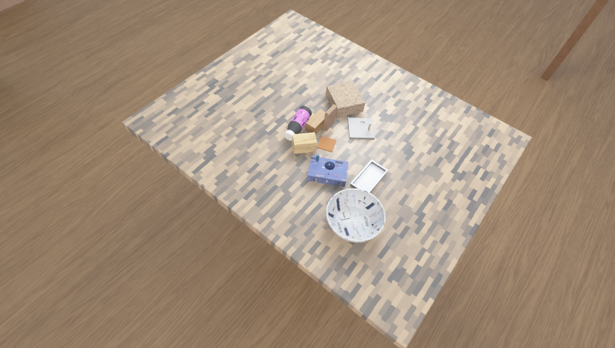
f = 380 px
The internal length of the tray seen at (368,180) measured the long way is 10 cm.
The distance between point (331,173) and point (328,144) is 12 cm.
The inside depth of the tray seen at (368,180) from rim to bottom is 1 cm.
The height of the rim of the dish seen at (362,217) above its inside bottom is 5 cm.
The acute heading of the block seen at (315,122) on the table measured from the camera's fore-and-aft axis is 32°.
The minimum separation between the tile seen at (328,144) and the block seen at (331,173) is 4 cm.
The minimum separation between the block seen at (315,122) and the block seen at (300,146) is 2 cm.
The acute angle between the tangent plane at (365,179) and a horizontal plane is 0°.
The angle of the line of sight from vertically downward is 34°.
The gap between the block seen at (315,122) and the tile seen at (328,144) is 2 cm.
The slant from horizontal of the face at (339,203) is 55°.
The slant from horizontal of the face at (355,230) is 0°.
